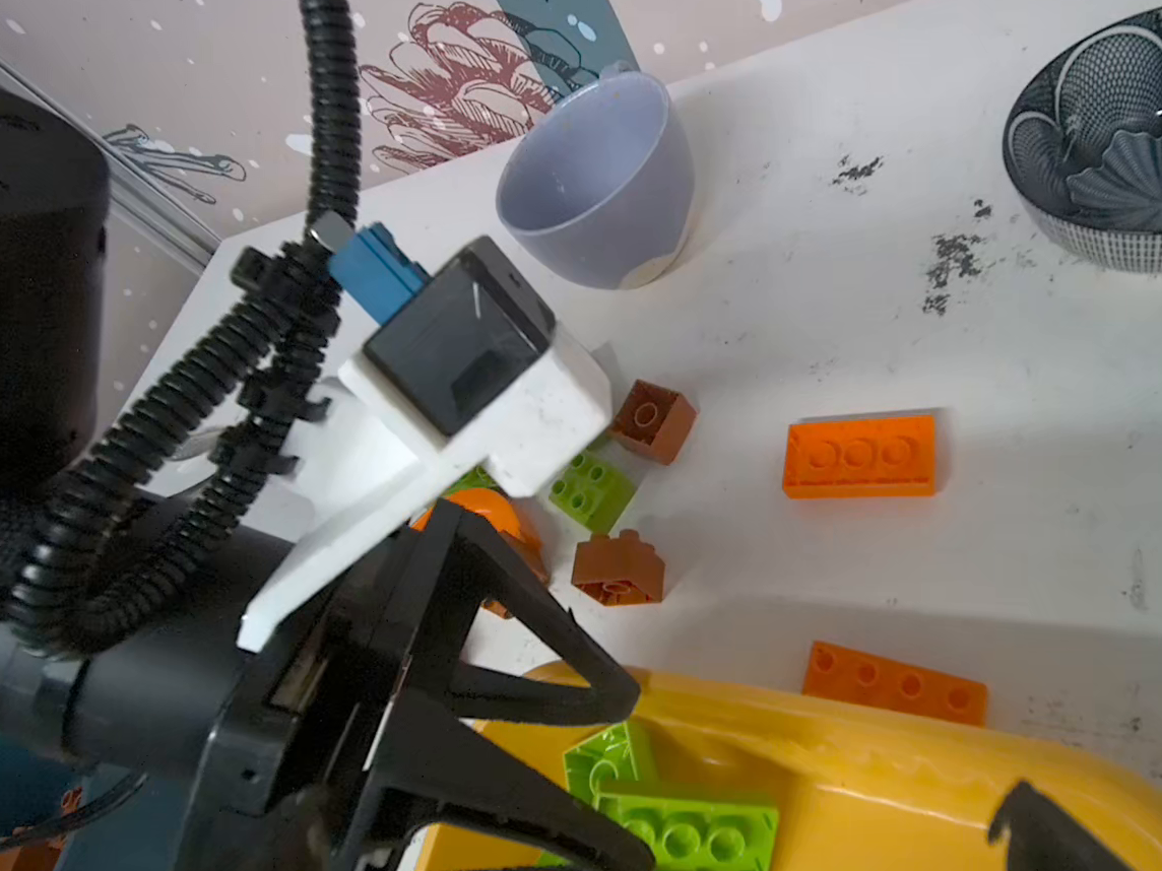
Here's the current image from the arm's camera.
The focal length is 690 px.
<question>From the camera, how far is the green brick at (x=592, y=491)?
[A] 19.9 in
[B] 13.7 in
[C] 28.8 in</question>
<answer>[B] 13.7 in</answer>
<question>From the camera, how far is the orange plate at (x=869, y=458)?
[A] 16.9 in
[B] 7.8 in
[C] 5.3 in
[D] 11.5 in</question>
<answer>[D] 11.5 in</answer>
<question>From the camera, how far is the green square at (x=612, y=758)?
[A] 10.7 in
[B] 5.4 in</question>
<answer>[A] 10.7 in</answer>
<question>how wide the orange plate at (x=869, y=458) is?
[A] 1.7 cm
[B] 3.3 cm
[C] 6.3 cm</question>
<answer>[B] 3.3 cm</answer>
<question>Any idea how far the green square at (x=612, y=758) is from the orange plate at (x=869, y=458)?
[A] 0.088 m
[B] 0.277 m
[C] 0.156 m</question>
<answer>[C] 0.156 m</answer>
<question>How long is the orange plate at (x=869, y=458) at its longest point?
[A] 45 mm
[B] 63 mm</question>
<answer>[B] 63 mm</answer>
